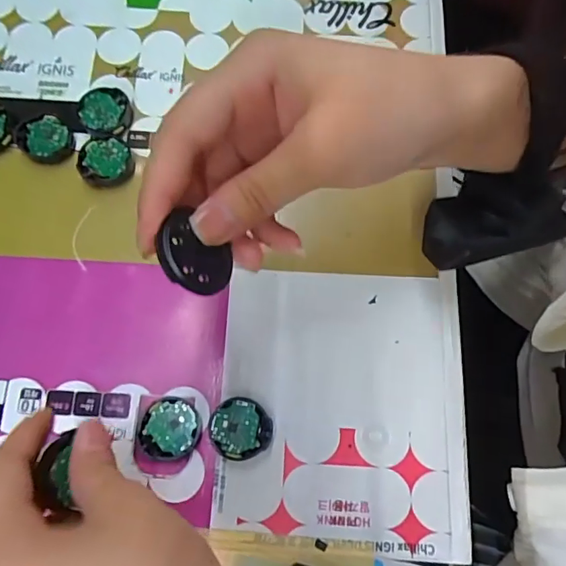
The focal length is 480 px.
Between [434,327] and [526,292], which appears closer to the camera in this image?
[434,327]

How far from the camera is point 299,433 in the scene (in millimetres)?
248

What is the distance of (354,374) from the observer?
0.256 meters

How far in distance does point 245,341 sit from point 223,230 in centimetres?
11.0

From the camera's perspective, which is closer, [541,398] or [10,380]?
[10,380]

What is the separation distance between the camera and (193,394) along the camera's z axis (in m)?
0.252

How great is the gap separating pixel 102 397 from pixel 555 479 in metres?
0.218

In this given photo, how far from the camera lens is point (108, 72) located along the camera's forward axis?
0.303 meters

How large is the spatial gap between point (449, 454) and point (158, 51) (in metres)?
0.293

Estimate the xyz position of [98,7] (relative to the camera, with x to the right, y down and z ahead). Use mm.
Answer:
(-121, -181, 315)

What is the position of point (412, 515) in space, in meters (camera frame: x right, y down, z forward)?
(0.064, 0.115, 0.237)

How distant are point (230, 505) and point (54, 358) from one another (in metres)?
0.120

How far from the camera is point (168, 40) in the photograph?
0.309 metres

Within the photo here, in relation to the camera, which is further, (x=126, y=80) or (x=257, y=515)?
(x=126, y=80)

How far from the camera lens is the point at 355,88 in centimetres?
15.0

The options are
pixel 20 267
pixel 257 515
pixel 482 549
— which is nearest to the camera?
pixel 257 515

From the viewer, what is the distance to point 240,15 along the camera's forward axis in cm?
31.7

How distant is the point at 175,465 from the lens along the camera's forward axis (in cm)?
24.2

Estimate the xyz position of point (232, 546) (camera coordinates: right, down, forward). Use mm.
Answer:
(-24, 128, 232)

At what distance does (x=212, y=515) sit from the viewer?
0.236m

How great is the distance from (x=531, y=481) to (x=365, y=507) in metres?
0.077

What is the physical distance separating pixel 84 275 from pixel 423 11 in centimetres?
27.4

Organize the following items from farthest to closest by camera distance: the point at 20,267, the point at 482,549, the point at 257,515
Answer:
the point at 482,549 → the point at 20,267 → the point at 257,515
